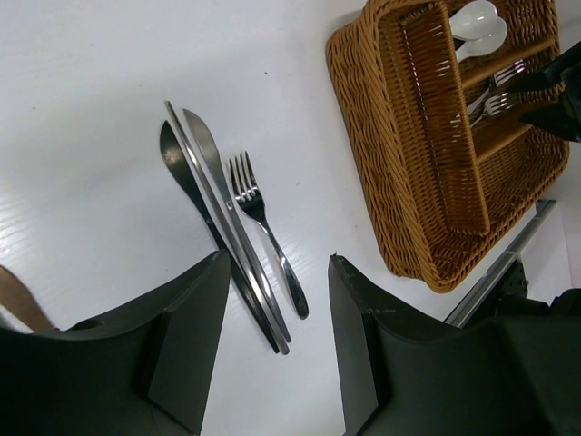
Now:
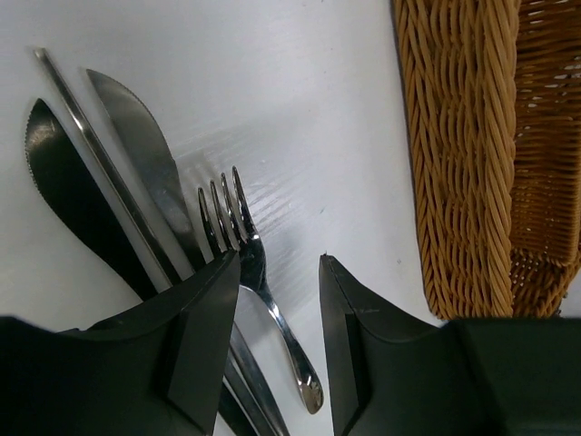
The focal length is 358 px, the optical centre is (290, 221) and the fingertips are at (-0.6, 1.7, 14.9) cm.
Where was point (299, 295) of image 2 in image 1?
[287, 235]
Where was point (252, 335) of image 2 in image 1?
[259, 253]
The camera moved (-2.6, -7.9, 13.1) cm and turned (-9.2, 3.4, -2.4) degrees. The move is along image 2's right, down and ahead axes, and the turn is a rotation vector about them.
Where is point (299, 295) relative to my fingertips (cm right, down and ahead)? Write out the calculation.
Match in image 1: (287, 235)
Lens distortion: small
Without the rotation = (287, 235) rotated by (9.2, -3.4, 2.4) degrees = (266, 177)
Disparity in y = 177 − 295 = -118 px
Pixels from centre = 177 − 221 = -44 px
Depth = (focal length × move down − pixels from centre × move ahead) / disparity = (358 × (-7.9) − (-44) × 13.1) / (-118) = (-2828.2 − (-576.4)) / (-118) = -2251.8 / (-118) = 19.1 cm
Right of the camera = (x − centre x) × depth / focal length = (299 − 290) × 19.1 / 358 = 0.5 cm
Down from the camera = (y − centre y) × depth / focal length = (295 − 221) × 19.1 / 358 = 3.9 cm
Offset = (right, down, depth) − fingertips = (0.5, 3.9, 19.1) − (-0.6, 1.7, 14.9) = (1.1, 2.2, 4.2) cm
If I closed now, would that point be between the fingertips? no
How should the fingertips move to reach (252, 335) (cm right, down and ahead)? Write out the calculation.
Match in image 1: (259, 253)
Lens distortion: small
Without the rotation = (259, 253) rotated by (9.2, -3.4, 2.4) degrees = (237, 194)
Disparity in y = 194 − 335 = -141 px
Pixels from centre = 194 − 221 = -27 px
Depth = (focal length × move down − pixels from centre × move ahead) / disparity = (358 × (-7.9) − (-27) × 13.1) / (-141) = (-2828.2 − (-353.7)) / (-141) = -2474.5 / (-141) = 17.5 cm
Right of the camera = (x − centre x) × depth / focal length = (252 − 290) × 17.5 / 358 = -1.9 cm
Down from the camera = (y − centre y) × depth / focal length = (335 − 221) × 17.5 / 358 = 5.6 cm
Offset = (right, down, depth) − fingertips = (-1.9, 5.6, 17.5) − (-0.6, 1.7, 14.9) = (-1.3, 3.9, 2.6) cm
If I closed now, would that point be between the fingertips? no
